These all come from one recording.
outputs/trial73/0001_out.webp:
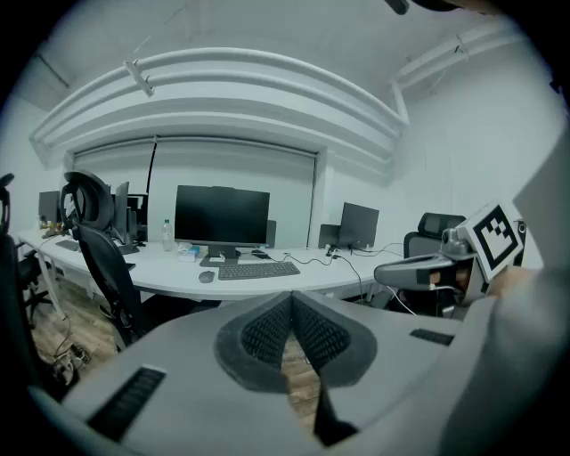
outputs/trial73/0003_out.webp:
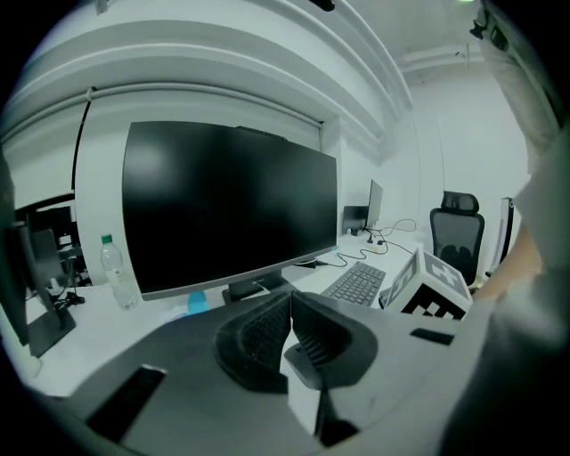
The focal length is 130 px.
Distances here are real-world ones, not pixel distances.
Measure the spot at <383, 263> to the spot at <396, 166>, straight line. I'd say 150.7cm.
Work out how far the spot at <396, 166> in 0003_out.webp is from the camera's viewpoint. Depth: 132.5cm.
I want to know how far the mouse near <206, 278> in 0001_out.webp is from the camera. Depth: 51.0cm.
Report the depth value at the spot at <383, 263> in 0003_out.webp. That's 56.7cm.
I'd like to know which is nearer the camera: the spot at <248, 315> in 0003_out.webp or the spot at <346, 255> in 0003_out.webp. The spot at <248, 315> in 0003_out.webp sits closer.
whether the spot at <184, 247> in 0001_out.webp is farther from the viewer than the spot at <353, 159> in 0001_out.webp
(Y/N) N
